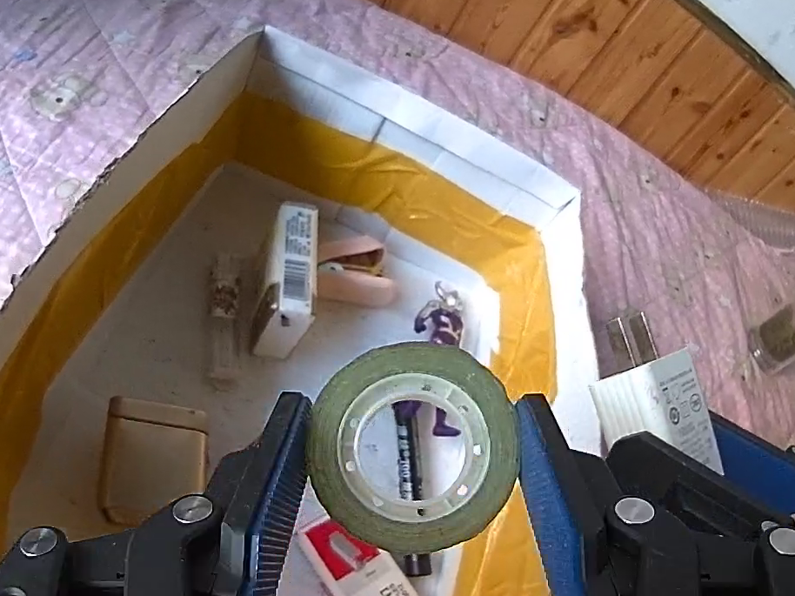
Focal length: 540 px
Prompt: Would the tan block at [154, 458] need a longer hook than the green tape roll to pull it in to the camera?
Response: Yes.

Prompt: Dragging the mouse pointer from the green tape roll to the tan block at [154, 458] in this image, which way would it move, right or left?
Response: Left.

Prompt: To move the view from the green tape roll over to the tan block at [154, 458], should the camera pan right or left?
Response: Left.

